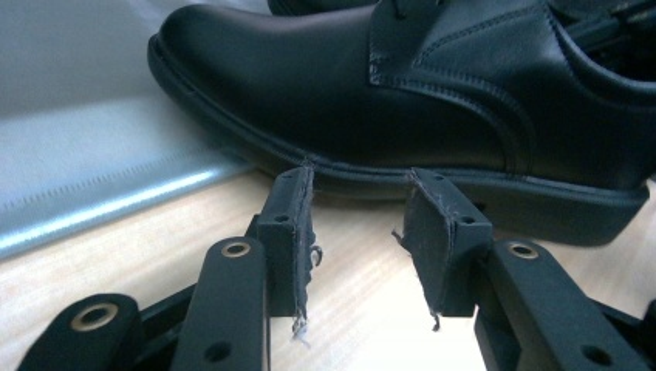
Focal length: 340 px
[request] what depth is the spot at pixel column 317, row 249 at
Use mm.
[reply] 179 mm.
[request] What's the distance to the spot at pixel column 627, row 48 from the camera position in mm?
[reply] 149 mm.
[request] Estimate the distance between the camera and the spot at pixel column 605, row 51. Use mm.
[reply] 152 mm.
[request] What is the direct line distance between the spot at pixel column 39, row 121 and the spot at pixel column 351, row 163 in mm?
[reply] 172 mm.
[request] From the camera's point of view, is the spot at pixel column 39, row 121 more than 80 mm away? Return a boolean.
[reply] True
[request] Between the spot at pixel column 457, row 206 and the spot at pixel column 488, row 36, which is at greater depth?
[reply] The spot at pixel column 488, row 36.
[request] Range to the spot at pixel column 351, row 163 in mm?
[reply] 166 mm.
